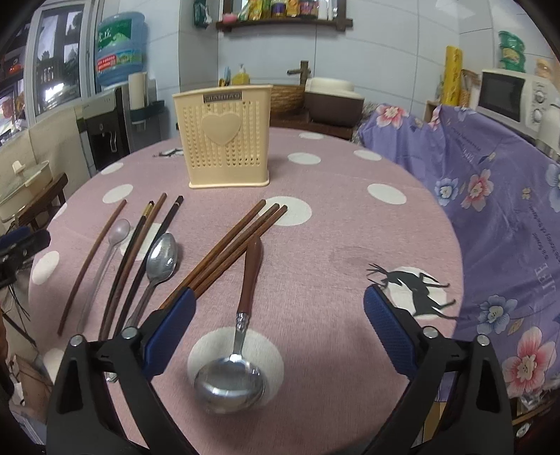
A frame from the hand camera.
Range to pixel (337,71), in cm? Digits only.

95.5

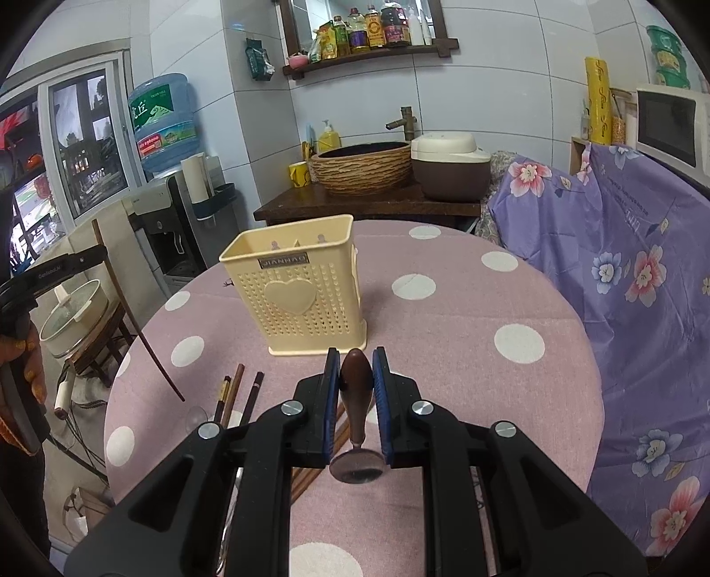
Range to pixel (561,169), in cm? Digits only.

87.8

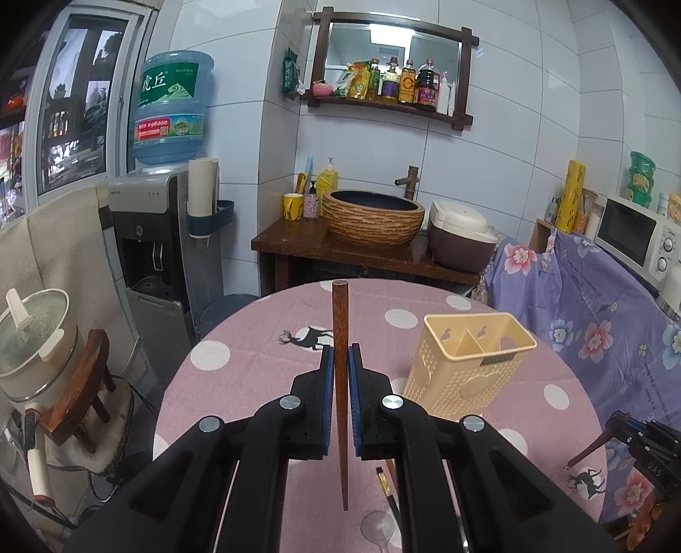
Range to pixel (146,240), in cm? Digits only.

65.0

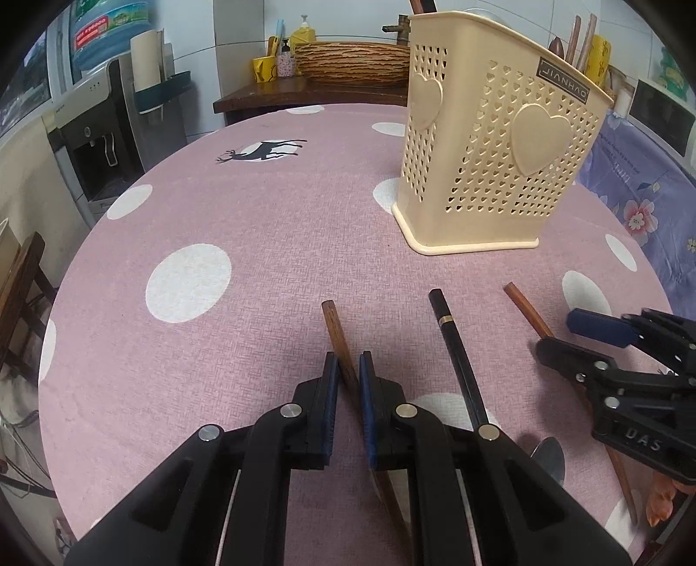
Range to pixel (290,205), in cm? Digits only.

21.0

